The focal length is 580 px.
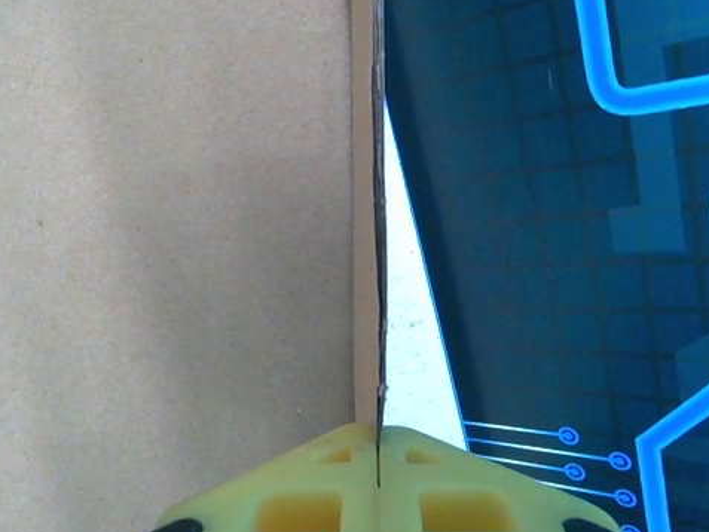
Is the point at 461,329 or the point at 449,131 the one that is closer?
the point at 449,131

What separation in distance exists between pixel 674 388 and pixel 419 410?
18.9cm

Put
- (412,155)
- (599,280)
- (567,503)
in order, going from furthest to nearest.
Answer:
(412,155) → (599,280) → (567,503)

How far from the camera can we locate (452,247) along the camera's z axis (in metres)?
0.479

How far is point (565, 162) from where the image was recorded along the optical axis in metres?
0.401

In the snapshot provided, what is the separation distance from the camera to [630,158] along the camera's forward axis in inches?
14.81

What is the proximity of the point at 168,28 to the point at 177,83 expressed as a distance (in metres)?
0.015

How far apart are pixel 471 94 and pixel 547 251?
0.131 meters

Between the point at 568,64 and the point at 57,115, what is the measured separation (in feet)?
1.048

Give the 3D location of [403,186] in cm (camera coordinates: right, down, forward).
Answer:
(3.8, -6.2, 45.1)

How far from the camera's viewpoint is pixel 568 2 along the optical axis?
359 millimetres

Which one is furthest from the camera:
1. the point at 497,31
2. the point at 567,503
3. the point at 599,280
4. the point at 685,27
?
the point at 599,280

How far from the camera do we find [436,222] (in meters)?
0.478

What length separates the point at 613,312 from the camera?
1.395 feet

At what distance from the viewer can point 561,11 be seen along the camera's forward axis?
14.30 inches

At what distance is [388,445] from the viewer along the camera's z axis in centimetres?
8.2

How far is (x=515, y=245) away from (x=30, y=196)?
1.156 feet

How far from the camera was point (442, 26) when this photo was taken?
0.409 metres

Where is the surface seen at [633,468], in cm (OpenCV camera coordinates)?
(22.6, 16.4, 46.8)

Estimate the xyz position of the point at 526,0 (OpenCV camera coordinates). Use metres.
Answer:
(0.114, -0.175, 0.372)

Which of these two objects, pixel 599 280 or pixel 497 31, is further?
pixel 599 280

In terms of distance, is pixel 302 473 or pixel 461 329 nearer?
pixel 302 473

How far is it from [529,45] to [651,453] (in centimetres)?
32.6
